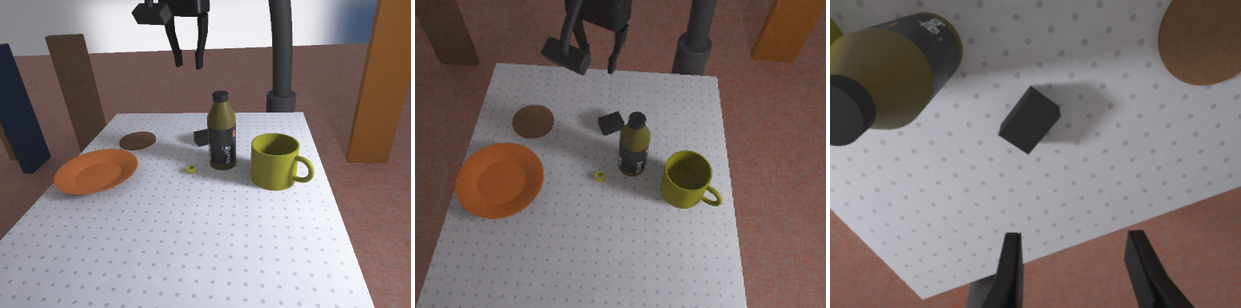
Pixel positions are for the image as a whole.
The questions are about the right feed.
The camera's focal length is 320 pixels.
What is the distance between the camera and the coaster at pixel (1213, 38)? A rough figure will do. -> 27 cm
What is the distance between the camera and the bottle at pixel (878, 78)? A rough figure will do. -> 16 cm
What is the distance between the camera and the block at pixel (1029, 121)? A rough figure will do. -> 28 cm
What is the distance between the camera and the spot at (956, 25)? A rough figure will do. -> 27 cm
